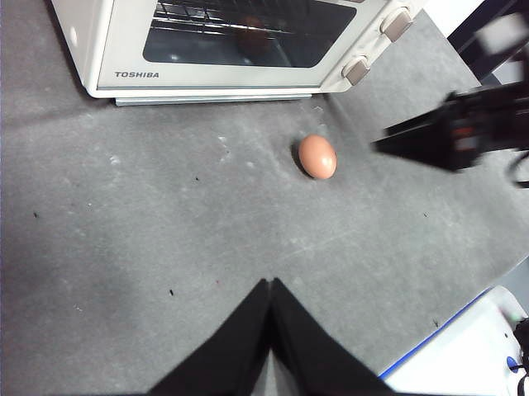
how wide would u say the egg is
[A] 21 mm
[B] 44 mm
[B] 44 mm
Tell me how far into the scene the egg sits, measured from the camera.
[A] 214 mm
[B] 455 mm
[B] 455 mm
